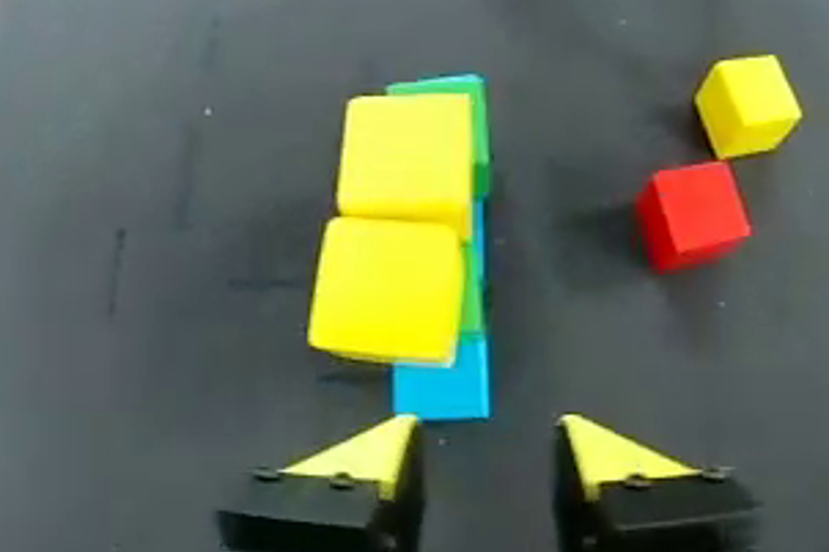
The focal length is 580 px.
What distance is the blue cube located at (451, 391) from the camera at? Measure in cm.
17.6
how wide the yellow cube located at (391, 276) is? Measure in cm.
3.5
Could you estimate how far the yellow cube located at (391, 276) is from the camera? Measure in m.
0.133
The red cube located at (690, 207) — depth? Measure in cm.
19.9
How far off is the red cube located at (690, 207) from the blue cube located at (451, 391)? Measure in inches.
4.1
